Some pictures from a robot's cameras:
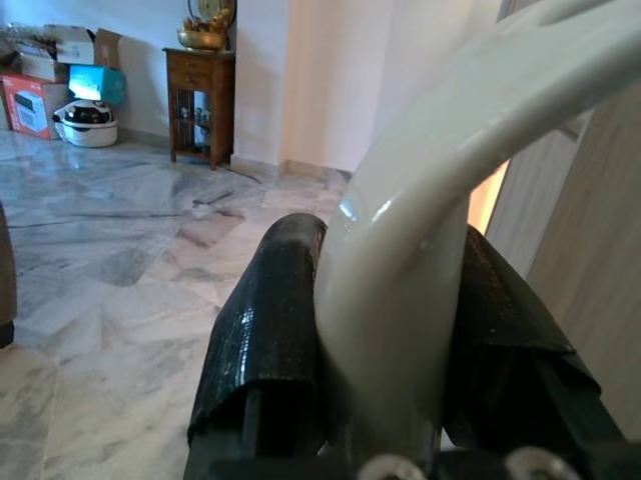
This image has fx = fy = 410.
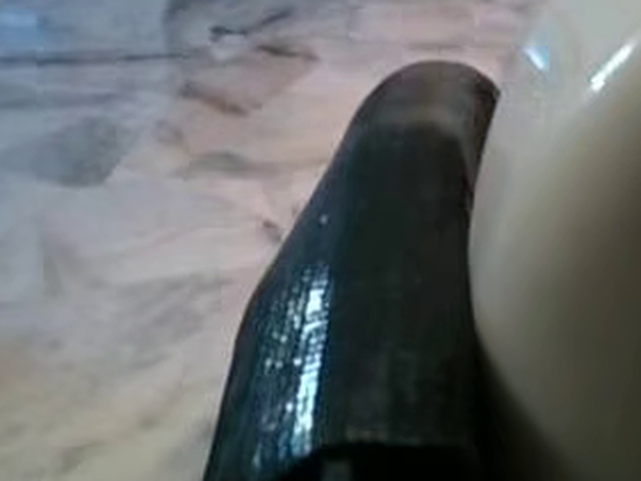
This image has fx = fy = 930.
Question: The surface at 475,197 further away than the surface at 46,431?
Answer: no

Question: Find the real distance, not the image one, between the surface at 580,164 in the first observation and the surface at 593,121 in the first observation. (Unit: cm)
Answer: It's about 6.1 centimeters.

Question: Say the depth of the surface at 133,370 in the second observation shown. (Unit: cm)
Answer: Approximately 122.7 centimeters.

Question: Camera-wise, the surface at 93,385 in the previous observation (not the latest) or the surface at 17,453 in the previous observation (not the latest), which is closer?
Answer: The surface at 17,453 in the previous observation (not the latest) is closer to the camera.

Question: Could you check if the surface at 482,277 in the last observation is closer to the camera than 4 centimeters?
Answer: no

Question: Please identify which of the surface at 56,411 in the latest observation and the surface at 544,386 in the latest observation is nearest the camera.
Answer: The surface at 544,386 in the latest observation is nearer the lens.

